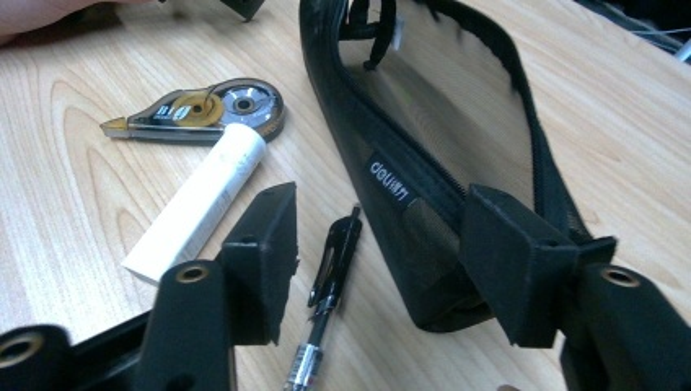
1. Measure the width of the matt white tube at (171, 241) from the image. [centimeters]
approx. 2.3 centimeters
2. distance from camera to the black pen? [centimeters]
approx. 18.5 centimeters
3. How long is the matt white tube at (171, 241)? [centimeters]
approx. 8.9 centimeters
4. What's the range from the camera to the matt white tube at (171, 241)? [centimeters]
approx. 15.6 centimeters
